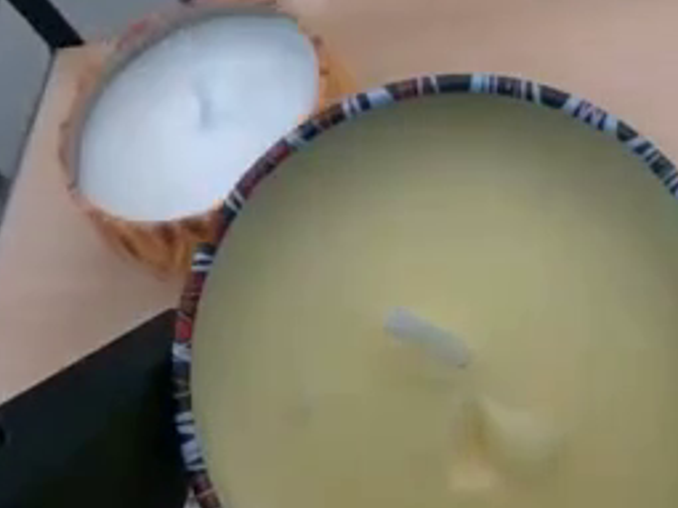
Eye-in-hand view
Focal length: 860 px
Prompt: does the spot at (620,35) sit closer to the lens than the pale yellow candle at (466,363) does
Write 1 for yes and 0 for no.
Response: 0

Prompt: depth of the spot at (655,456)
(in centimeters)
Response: 8.0 centimeters.

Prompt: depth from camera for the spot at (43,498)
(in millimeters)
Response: 67 millimeters.

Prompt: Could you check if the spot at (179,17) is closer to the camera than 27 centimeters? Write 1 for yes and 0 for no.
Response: 1

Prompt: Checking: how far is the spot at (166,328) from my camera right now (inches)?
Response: 3.8 inches.

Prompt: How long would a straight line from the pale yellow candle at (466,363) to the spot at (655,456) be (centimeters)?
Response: 1.9 centimeters.

